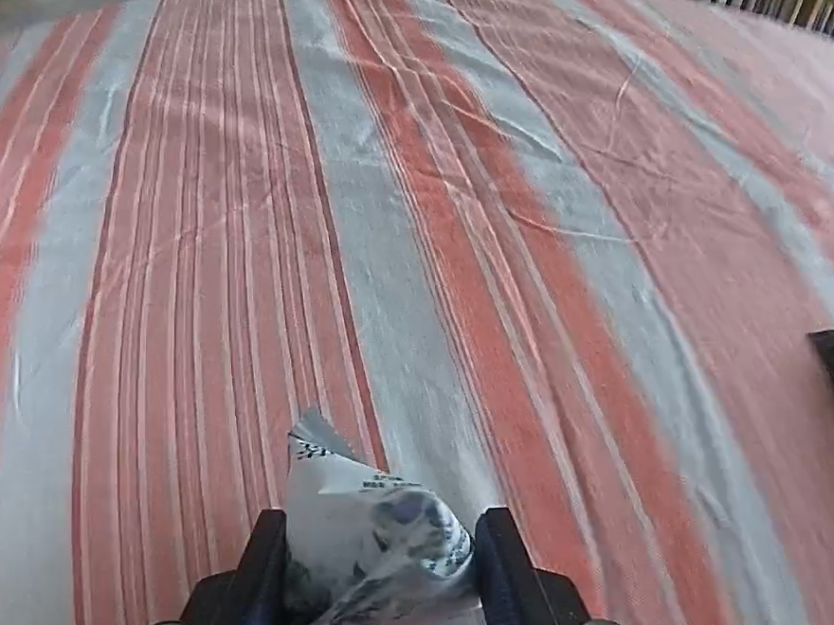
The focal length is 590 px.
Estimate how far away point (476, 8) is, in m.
0.313
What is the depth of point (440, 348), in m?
0.164
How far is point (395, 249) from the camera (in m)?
0.185
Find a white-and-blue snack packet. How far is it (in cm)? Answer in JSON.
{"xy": [375, 561], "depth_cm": 9.8}
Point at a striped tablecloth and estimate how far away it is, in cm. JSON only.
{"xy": [224, 258], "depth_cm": 18.0}
